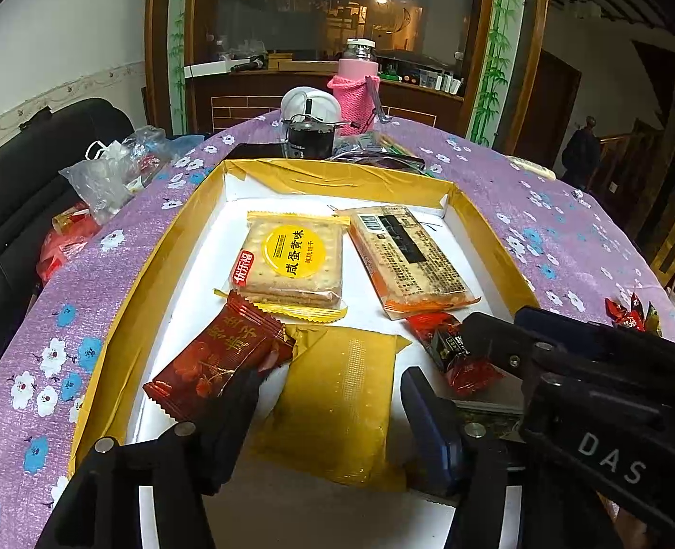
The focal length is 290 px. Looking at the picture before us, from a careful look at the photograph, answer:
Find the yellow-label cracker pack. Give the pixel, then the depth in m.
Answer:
(293, 264), 0.182 m

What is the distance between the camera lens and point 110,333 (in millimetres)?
101

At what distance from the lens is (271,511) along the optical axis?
3.64 inches

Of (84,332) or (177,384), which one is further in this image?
(84,332)

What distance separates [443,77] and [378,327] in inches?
47.49

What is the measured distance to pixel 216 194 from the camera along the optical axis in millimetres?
235

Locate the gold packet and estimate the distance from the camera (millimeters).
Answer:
(343, 395), 111 millimeters

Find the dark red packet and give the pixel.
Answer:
[217,361]

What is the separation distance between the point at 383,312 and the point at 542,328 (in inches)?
3.90

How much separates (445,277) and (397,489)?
0.448 ft

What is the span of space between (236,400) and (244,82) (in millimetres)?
1310

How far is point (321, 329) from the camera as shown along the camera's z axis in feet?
0.441

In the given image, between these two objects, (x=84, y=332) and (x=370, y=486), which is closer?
(x=370, y=486)

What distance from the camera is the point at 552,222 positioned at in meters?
0.365

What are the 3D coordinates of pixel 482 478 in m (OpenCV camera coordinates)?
(0.035, 0.047, 0.050)

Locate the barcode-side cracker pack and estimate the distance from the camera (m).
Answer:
(408, 257), 0.201 m

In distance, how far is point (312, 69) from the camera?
3.137 ft

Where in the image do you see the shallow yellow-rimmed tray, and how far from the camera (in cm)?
(143, 299), 13.1 cm

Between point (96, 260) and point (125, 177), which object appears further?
point (125, 177)

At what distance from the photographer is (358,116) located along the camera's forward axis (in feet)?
1.450

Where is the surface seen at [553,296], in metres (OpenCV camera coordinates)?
(0.209, 0.017, 0.226)

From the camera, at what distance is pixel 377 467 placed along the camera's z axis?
0.098 m
